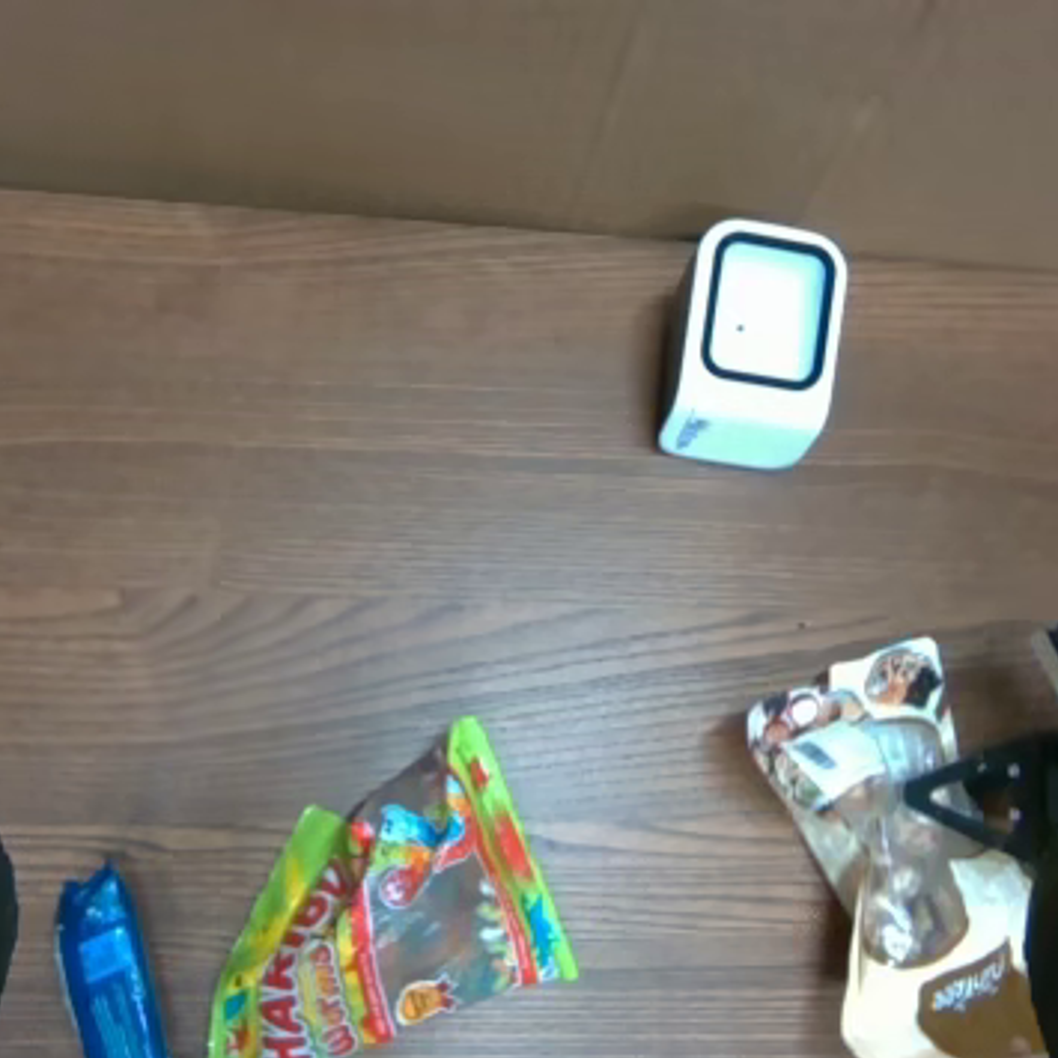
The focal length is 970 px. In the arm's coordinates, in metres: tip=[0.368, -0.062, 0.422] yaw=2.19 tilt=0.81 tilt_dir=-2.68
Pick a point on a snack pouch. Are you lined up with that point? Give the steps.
Snack pouch: at (403, 922)
Going straight down, the gripper lands at: (371, 883)
Error right in the image ≈ 0.016 m
Error up in the image ≈ -0.016 m
Image right, in the arm's axes = (cos(yaw), sin(yaw)) = (cos(2.19), sin(2.19)) = (-0.580, 0.814)
Image up, in the arm's axes = (-sin(yaw), cos(yaw)) = (-0.814, -0.580)
Move = error right · image right + error up · image up = 0.016 · (-0.580, 0.814) + (-0.016) · (-0.814, -0.580) = (0.004, 0.022) m
Goal = tip + move = (0.368, -0.062) + (0.004, 0.022) = (0.372, -0.040) m
Distance to move = √(0.004² + 0.022²) = 0.022 m
Lined up (within 0.02 m)? 0.022 ≥ 0.02, so no
